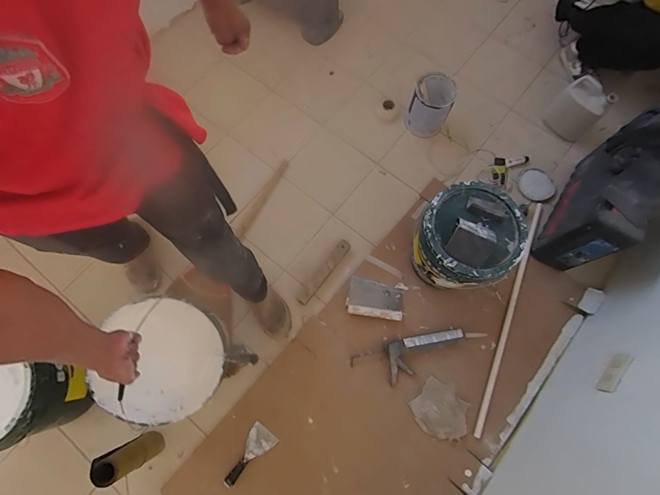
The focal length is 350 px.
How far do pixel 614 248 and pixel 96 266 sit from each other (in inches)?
69.04

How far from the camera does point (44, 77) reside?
250mm

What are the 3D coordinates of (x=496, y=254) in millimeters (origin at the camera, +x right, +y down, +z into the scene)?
(512, 21, 1092)

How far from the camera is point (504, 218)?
1109 mm

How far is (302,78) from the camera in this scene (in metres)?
1.79

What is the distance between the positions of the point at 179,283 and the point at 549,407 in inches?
58.51

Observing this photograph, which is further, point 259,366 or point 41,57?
point 259,366

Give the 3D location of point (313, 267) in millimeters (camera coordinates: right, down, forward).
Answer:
(-70, 83, 1464)

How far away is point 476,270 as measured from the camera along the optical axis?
1.06m

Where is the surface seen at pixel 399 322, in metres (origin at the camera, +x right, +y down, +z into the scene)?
(0.263, 0.282, 1.338)

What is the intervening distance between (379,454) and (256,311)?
670mm

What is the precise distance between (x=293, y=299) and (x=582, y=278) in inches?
45.17

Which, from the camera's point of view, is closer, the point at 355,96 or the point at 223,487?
the point at 223,487

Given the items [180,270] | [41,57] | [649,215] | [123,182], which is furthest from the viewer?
[180,270]

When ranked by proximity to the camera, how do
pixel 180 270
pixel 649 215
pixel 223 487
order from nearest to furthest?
pixel 649 215
pixel 223 487
pixel 180 270

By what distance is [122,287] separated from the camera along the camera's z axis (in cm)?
135.6

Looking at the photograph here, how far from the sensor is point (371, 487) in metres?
1.22

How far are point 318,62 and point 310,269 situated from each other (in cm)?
110.4

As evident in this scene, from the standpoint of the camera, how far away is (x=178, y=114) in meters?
0.55

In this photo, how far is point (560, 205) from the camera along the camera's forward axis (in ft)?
4.55

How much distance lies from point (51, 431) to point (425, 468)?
1320 mm

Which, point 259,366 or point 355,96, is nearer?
point 259,366

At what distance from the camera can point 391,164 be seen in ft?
5.35
